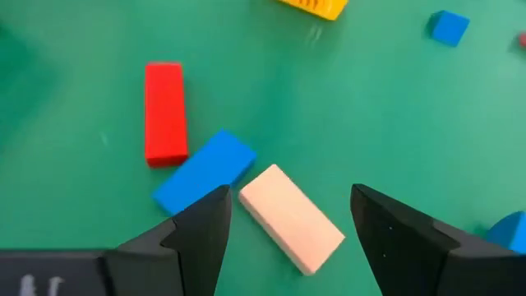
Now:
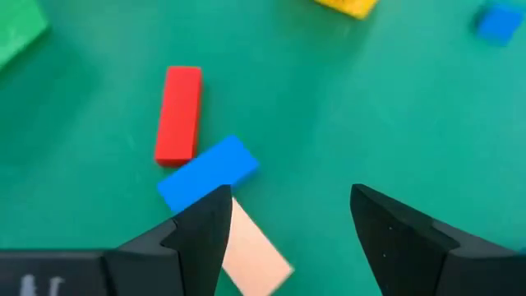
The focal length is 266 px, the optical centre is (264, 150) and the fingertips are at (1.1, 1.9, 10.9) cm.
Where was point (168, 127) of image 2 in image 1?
[157, 122]
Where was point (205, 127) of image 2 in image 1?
[192, 123]
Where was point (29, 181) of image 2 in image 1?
out of view
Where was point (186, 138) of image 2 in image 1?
[178, 134]
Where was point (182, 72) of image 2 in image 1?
[163, 68]
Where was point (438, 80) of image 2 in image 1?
[405, 76]
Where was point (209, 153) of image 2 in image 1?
[205, 148]
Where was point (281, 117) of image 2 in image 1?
[267, 111]
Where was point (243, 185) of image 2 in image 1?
[241, 180]
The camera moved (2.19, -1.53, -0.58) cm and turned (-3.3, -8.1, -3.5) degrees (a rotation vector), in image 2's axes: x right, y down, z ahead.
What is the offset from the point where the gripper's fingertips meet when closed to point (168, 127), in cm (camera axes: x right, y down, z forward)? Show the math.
Same point in image 1: (157, 122)
Lens distortion: small
Corrected for the turn = (157, 122) rotated by (3.3, 8.1, 3.5) degrees = (200, 103)
Disparity in x = 200 - 168 = 32 px
Pixels from centre = 200 - 264 = -64 px
Depth = (focal length * move right - pixels from centre * move ahead) / disparity = (266 * 2.19 - (-64) * (-0.58)) / 32 = (582.54 - 37.12) / 32 = 545.42 / 32 = 17.0 cm
Right of the camera = (x - centre x) * depth / focal length = (168 - 264) * 17.0 / 266 = -6.1 cm
Down from the camera = (y - centre y) * depth / focal length = (127 - 150) * 17.0 / 266 = -1.5 cm
Offset = (right, down, depth) - fingertips = (-6.1, -1.5, 17.0) - (1.1, 1.9, 10.9) = (-7.2, -3.4, 6.1) cm
Would closing now pinch that exact spot? no
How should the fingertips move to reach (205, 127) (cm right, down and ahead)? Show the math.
Same point in image 1: (192, 123)
Lens distortion: small
Corrected for the turn = (192, 123) rotated by (3.3, 8.1, 3.5) degrees = (233, 105)
Disparity in x = 233 - 205 = 28 px
Pixels from centre = 233 - 264 = -31 px
Depth = (focal length * move right - pixels from centre * move ahead) / disparity = (266 * 2.19 - (-31) * (-0.58)) / 28 = (582.54 - 17.98) / 28 = 564.56 / 28 = 20.2 cm
Right of the camera = (x - centre x) * depth / focal length = (205 - 264) * 20.2 / 266 = -4.5 cm
Down from the camera = (y - centre y) * depth / focal length = (127 - 150) * 20.2 / 266 = -1.7 cm
Offset = (right, down, depth) - fingertips = (-4.5, -1.7, 20.2) - (1.1, 1.9, 10.9) = (-5.6, -3.6, 9.3) cm
Would closing now pinch that exact spot? no
